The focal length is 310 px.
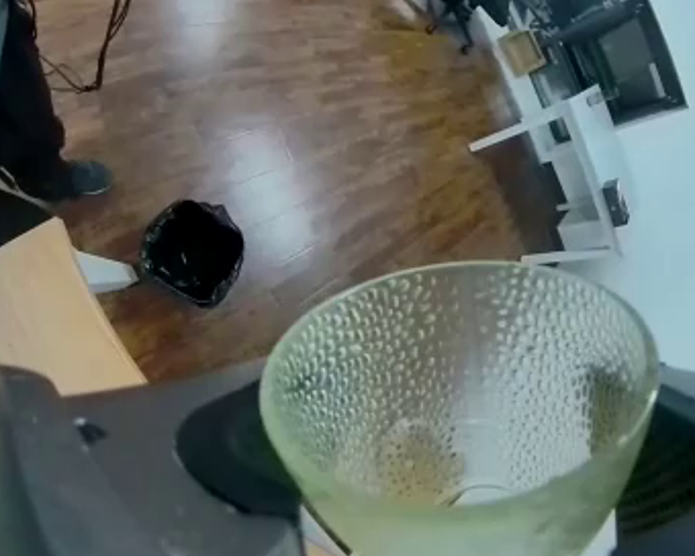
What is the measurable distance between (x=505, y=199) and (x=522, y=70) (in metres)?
1.249

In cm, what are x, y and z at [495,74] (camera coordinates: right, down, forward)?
(107.9, -159.8, 188.8)

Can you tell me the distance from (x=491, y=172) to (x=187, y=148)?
167.0 cm

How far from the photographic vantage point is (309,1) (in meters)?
1.232

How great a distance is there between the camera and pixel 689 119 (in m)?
1.006

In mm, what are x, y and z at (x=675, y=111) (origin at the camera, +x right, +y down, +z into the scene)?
(2103, -1037, 1063)

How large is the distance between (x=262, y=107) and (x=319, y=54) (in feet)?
1.374

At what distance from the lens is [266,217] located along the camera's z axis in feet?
3.852

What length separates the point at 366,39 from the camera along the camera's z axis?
1.377 m

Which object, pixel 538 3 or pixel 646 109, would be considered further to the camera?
pixel 538 3

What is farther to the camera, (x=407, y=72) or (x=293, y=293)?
(x=407, y=72)

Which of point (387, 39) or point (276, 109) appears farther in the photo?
point (387, 39)

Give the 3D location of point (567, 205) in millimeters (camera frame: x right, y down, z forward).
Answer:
(1835, -565, 2122)

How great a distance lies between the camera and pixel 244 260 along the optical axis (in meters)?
1.142

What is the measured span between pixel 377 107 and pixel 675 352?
5.902 feet

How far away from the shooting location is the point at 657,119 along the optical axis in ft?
3.934

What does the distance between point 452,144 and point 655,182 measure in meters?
1.614

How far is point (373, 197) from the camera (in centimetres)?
137.1

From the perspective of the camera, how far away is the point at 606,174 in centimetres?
117.8

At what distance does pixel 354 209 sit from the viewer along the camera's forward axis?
4.359ft

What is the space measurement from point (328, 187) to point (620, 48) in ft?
7.818
